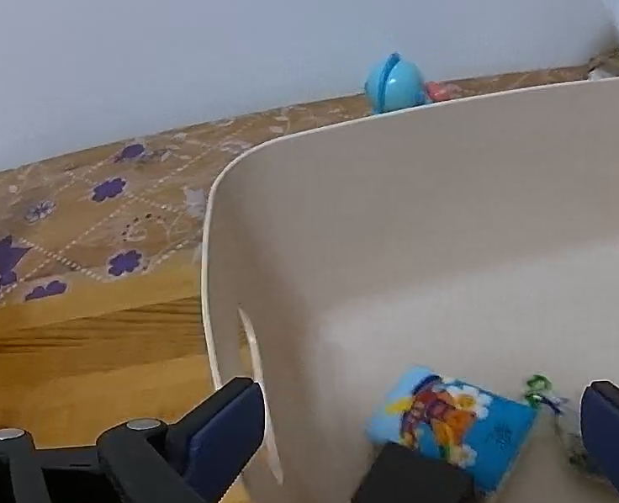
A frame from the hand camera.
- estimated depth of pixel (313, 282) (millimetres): 328
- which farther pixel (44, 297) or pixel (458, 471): pixel (44, 297)
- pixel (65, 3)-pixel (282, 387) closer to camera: pixel (282, 387)
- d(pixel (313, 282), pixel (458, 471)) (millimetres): 133
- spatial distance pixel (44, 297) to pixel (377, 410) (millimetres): 249
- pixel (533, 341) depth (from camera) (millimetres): 312
